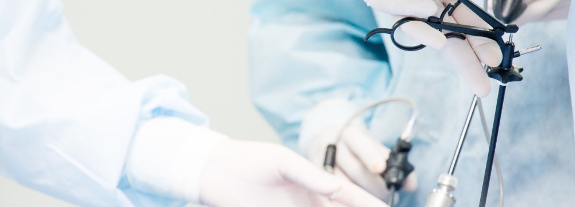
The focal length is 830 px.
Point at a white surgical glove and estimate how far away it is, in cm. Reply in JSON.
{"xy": [349, 149], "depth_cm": 97.6}
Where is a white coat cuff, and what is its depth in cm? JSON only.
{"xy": [171, 157], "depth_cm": 88.7}
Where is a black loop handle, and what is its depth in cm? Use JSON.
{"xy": [401, 45], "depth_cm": 73.0}
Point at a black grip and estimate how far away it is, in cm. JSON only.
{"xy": [398, 165], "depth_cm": 88.5}
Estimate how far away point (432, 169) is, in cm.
90.1
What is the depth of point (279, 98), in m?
1.081
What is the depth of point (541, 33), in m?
0.843
